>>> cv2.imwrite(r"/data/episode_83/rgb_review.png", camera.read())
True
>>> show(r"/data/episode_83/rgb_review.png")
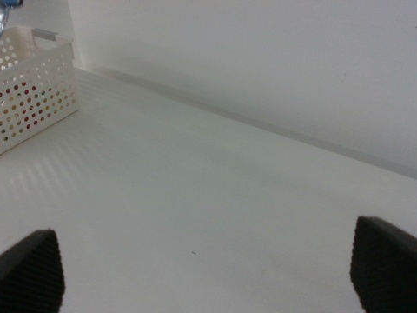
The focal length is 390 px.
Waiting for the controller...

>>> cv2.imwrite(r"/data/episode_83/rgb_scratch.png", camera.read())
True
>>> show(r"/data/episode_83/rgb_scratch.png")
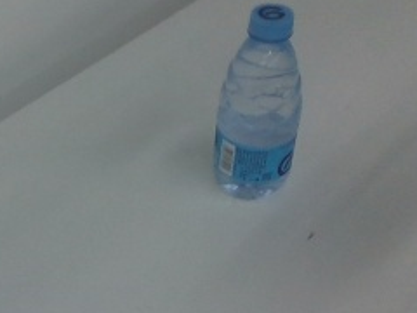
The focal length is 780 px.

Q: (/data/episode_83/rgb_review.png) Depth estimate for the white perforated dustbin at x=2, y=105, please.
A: 64.7 centimetres
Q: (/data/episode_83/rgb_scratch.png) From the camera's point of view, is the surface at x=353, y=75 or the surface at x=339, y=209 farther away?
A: The surface at x=353, y=75
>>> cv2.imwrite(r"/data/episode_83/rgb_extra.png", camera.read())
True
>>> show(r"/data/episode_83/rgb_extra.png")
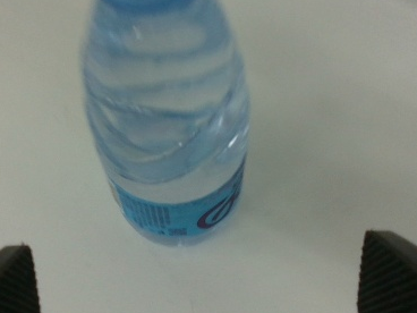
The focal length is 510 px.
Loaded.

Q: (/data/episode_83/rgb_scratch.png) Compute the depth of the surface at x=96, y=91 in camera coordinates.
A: 76.2 centimetres
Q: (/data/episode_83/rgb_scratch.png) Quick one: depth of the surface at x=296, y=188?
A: 67.1 centimetres
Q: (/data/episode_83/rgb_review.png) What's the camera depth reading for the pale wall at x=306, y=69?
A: 66.0 centimetres
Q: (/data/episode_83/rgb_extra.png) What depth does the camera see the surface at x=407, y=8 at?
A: 36.4 centimetres
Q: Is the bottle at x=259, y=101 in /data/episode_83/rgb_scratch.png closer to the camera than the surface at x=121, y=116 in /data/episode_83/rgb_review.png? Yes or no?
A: Yes
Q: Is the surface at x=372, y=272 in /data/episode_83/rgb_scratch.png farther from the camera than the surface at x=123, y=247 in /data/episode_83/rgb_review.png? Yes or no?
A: Yes
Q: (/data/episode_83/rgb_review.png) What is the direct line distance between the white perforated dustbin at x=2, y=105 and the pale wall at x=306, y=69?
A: 51.0 centimetres
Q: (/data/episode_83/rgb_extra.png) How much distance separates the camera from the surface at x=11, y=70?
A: 32.1 centimetres
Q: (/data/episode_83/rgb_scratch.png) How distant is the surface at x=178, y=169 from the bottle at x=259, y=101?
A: 10.6 centimetres
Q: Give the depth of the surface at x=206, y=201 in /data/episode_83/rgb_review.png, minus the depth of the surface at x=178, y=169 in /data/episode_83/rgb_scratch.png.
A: -10.2 centimetres
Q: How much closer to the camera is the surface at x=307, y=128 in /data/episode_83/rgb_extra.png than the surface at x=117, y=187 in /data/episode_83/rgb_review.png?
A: 29.4 centimetres
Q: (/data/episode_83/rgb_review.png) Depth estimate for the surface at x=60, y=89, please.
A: 75.1 centimetres
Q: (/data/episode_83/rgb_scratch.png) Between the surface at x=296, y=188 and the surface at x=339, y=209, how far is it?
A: 3.9 centimetres
